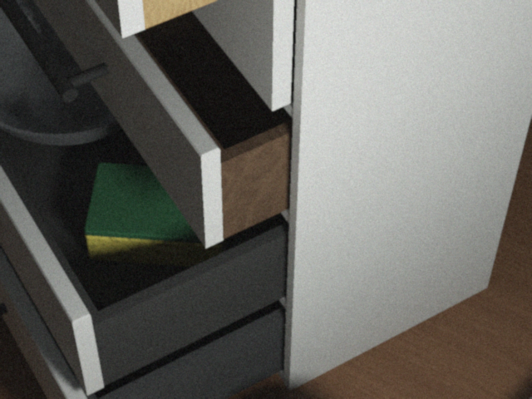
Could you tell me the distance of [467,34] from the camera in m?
0.733

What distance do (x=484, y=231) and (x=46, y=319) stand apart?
0.324m

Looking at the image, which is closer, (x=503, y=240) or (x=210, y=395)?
(x=210, y=395)

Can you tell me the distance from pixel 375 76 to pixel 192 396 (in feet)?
0.995

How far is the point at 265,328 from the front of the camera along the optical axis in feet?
2.906

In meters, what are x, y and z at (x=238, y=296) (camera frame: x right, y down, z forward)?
(-0.018, 0.064, 0.834)

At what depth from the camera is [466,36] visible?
28.92 inches

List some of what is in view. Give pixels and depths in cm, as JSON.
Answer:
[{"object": "sponge", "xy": [140, 221], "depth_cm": 85.9}]

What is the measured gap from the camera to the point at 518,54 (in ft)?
2.554

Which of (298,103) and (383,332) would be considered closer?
(298,103)

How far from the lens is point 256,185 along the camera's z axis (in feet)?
2.473

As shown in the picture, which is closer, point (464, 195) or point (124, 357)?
point (124, 357)

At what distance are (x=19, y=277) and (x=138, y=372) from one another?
0.376 feet

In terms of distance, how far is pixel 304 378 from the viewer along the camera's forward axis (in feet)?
3.092

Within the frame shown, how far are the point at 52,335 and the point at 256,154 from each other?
0.781 feet

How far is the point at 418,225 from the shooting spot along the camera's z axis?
2.846ft

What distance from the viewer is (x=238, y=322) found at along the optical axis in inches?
38.09

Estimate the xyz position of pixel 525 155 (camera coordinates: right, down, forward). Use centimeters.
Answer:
(22.4, -3.8, 108.8)
